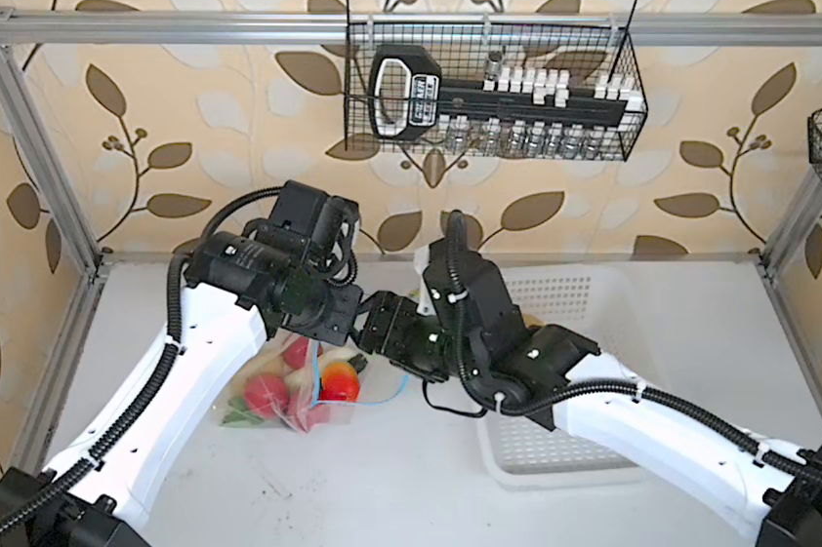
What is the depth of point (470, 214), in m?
1.197
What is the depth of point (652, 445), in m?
0.531
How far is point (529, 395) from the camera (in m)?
0.599
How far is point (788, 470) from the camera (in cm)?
47.7
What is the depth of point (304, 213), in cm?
61.2
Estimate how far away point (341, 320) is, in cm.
72.8
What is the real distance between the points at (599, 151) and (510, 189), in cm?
25.7
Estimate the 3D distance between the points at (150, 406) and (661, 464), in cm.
37.2
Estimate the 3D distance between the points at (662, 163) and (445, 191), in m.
0.337
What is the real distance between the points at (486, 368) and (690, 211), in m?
0.739
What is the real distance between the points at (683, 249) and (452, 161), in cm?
45.5
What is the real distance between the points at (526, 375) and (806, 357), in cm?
78.4
